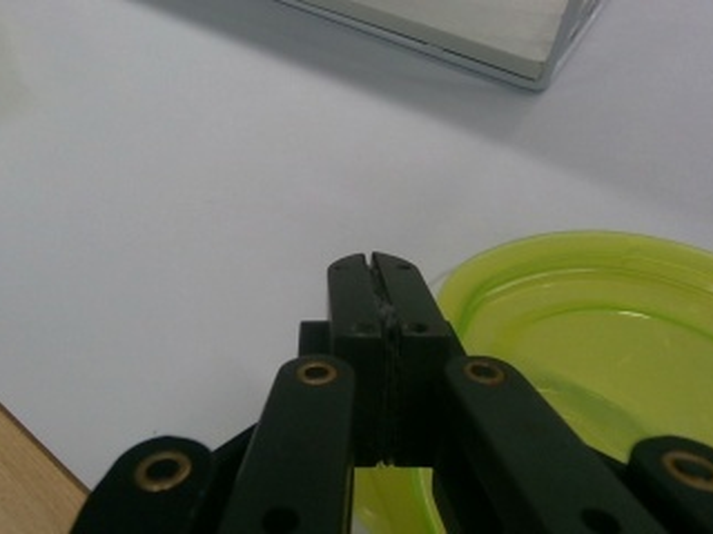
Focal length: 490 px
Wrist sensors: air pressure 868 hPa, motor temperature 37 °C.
Tell me which of pixel (424, 343) and the round dish @ (636, 334) is more distant from the lens.
The round dish @ (636, 334).
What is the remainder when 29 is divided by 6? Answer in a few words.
The remainder is 5.
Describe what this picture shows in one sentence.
A black robot gripper is held over a white surface, with a see-through yellow-green round dish on the right and part of a pale rectangular object at the top.
Figure out whether pixel (584, 41) or pixel (504, 234) is nearer the camera.
Pixel (504, 234).
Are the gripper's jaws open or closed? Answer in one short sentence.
The gripper is closed.
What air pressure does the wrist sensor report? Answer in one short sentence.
The air pressure is 868 hPa.
Say how far the round dish @ (636, 334) is from pixel (584, 41). No need to be exact.
17 cm.
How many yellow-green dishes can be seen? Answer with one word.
One
